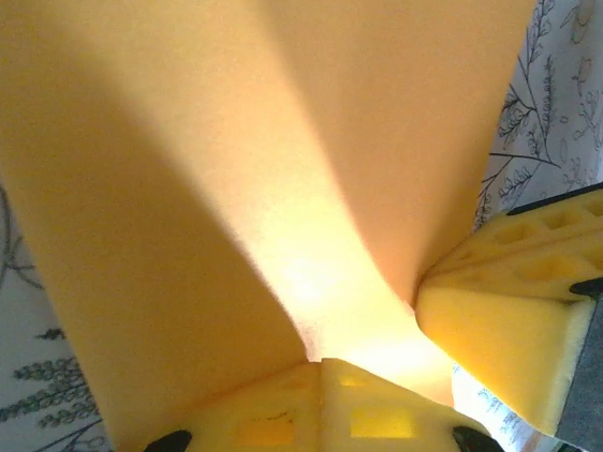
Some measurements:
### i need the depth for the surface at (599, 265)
Looks like 88 mm.

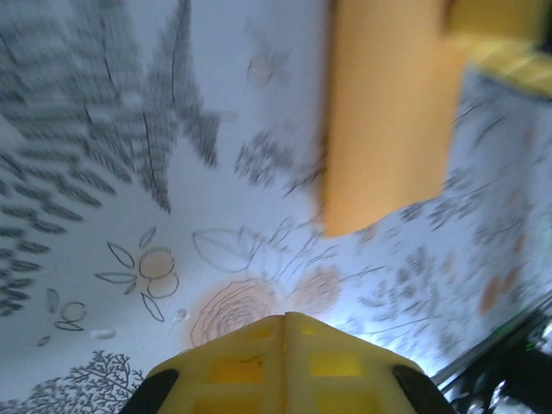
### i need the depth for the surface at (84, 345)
Looks like 95 mm.

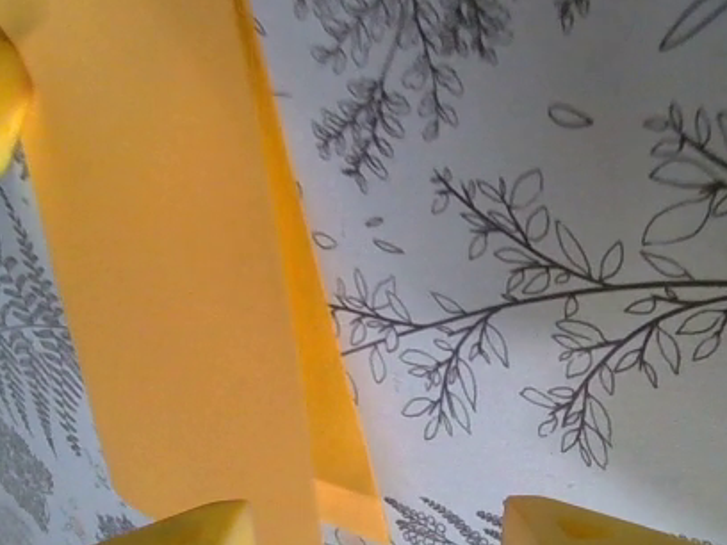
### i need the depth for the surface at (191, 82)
Looks like 128 mm.

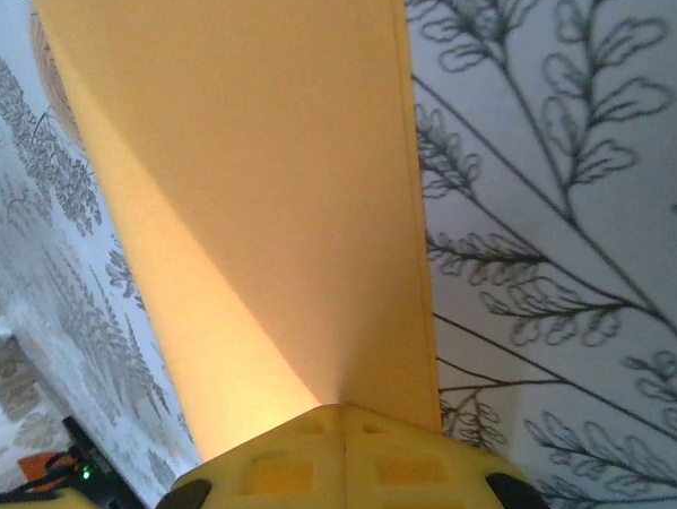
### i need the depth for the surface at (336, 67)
Looks like 58 mm.

